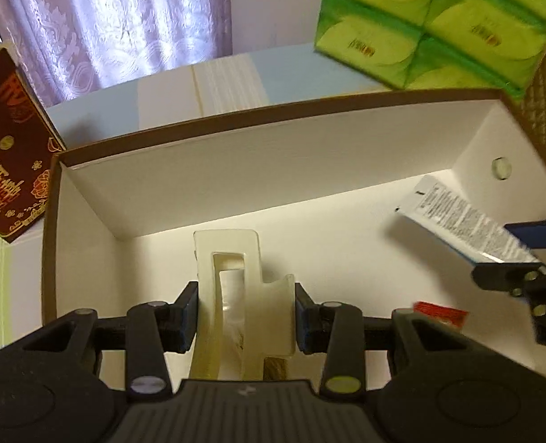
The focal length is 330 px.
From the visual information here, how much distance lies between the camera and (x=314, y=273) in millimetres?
264

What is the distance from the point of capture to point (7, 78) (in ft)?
0.498

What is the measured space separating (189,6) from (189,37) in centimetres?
13.8

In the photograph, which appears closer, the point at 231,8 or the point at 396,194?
the point at 396,194

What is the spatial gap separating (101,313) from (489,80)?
0.419 m

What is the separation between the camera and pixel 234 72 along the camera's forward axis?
1.241 ft

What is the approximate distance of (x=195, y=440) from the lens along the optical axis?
0.152 ft

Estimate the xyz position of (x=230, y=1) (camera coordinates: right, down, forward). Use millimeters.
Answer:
(-142, -806, 1024)

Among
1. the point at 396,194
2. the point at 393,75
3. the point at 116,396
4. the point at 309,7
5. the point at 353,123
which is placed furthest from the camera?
the point at 309,7

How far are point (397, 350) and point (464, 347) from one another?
0.064ft

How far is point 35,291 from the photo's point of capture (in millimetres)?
235

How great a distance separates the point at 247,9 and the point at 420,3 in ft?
2.734

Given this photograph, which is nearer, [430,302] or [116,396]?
[116,396]

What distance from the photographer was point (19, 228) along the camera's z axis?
249mm

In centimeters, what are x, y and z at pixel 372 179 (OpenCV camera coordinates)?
(9.1, -3.7, 29.3)

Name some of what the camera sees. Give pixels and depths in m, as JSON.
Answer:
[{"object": "open cardboard box", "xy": [472, 137], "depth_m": 0.274}]

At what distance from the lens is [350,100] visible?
0.196 meters

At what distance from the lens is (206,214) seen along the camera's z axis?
0.869ft
